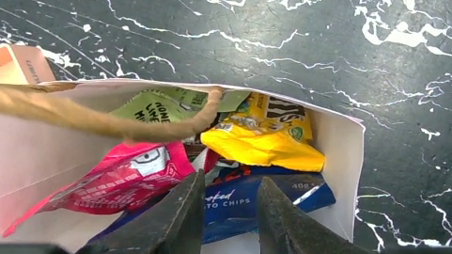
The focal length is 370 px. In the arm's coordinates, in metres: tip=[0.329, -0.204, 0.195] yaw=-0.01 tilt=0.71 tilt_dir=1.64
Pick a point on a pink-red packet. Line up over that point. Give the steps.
Pink-red packet: pixel (114, 183)
Spot straight below the gripper: (236, 160)
Gap right in the picture ≈ -0.059 m
Gap up in the picture ≈ -0.009 m
Picture right, in the arm's axes = (cos(yaw), sin(yaw)) = (cos(-0.01), sin(-0.01)) = (1.000, -0.010)
Picture up, in the arm's axes = (-sin(yaw), cos(yaw)) = (0.010, 1.000)
Move = gap right · picture right + gap up · picture up = -0.059 · (1.000, -0.010) + (-0.009) · (0.010, 1.000) = (-0.059, -0.008) m
Goal = tip + move = (0.329, -0.204) + (-0.059, -0.008) = (0.270, -0.212) m
Length of the move = √((-0.059)² + (-0.008)²) = 0.060 m
Already lined up (within 0.02 m)? 0.060 ≥ 0.02, so no
